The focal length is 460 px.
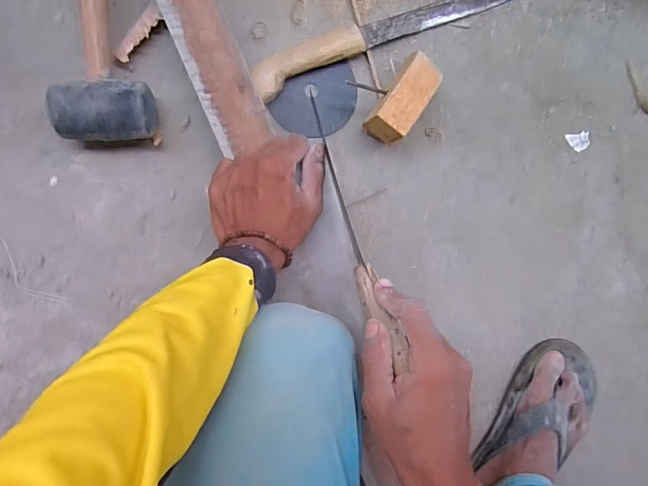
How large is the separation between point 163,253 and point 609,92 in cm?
57.7

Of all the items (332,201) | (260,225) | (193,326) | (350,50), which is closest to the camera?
(193,326)

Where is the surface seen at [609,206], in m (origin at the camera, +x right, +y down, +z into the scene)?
(0.366, -0.047, 0.559)

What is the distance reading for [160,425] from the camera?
0.230 metres

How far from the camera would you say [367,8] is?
529mm

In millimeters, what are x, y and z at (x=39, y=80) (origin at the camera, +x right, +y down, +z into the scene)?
(-304, -175, 513)

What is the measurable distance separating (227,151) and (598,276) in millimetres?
484

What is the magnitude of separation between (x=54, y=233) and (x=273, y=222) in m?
0.278

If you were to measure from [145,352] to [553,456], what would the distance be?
474 mm

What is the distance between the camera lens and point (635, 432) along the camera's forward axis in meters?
0.586

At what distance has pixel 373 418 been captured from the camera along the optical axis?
32.1 centimetres

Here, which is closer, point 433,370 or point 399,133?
point 433,370

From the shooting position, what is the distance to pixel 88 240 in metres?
0.518

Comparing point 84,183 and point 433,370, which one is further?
point 84,183

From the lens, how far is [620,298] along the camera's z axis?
570 mm

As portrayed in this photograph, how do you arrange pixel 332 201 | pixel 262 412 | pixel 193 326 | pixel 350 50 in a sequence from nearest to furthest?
pixel 193 326, pixel 262 412, pixel 332 201, pixel 350 50

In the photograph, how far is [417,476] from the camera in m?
0.307

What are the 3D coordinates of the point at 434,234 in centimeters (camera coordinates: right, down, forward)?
(13.6, -1.1, 55.1)

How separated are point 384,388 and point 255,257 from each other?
0.460 ft

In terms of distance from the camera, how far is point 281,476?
12.01 inches

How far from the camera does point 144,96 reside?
467 millimetres

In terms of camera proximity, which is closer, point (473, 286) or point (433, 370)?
point (433, 370)

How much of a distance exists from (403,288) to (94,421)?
1.280 feet
